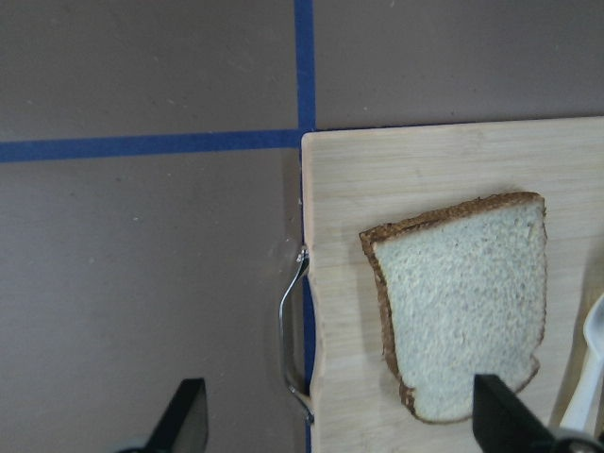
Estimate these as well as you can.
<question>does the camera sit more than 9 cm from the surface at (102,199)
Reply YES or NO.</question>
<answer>YES</answer>
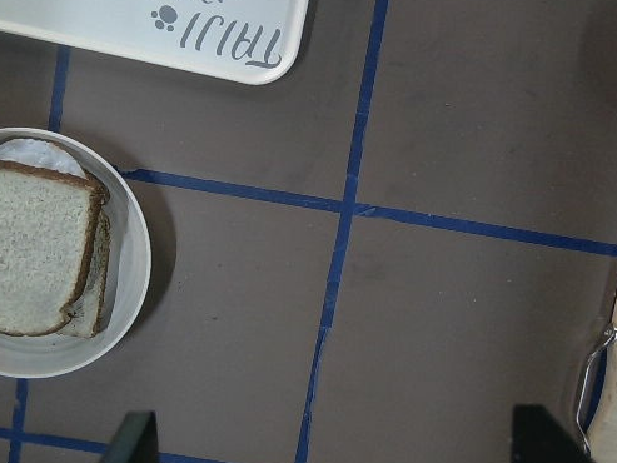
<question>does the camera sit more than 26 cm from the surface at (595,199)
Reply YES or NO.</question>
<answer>YES</answer>
